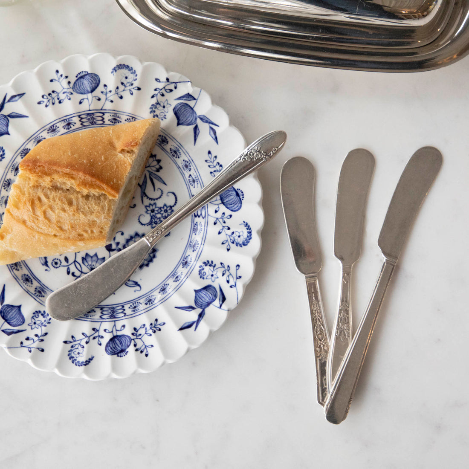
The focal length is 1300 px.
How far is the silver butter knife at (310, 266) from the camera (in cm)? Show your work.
Edge pixels: (297, 156), (318, 402)
Actual size across the view ≈ 13.6 cm
Size in the image = √((318 - 297)² + (402 - 156)²) = 247 px
Depth = focal length · actual size / size in the image = 1300 · 13.6 / 247 = 71.6 cm
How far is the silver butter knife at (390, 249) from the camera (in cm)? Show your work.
Edge pixels: (430, 146), (326, 419)
Actual size across the view ≈ 16.1 cm
Size in the image = √((430 - 326)² + (419 - 146)²) = 292 px
Depth = focal length · actual size / size in the image = 1300 · 16.1 / 292 = 71.7 cm
